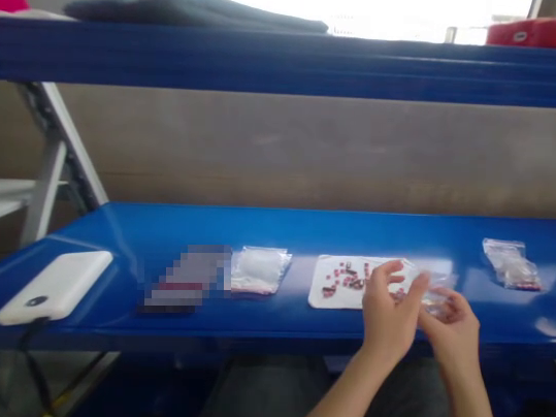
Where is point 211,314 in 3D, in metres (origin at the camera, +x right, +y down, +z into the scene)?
(-0.081, 0.191, 0.516)

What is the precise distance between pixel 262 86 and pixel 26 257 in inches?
28.26

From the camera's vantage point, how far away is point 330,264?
1.837ft

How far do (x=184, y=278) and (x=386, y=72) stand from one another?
0.49 metres

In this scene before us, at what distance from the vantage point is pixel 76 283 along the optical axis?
562 millimetres

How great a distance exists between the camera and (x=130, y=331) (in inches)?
21.22

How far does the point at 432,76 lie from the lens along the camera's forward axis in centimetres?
19.5

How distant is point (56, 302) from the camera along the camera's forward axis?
0.52 meters

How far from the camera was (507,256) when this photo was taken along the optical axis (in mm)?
479

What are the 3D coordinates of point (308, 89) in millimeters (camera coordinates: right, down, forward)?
(23, -113, 230)

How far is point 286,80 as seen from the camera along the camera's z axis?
23.5 cm

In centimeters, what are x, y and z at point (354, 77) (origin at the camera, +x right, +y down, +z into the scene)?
(5.3, -12.2, 21.6)

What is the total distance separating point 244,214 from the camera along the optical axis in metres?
0.89

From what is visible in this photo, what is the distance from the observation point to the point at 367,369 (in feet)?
1.02

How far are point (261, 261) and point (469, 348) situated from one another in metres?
0.35
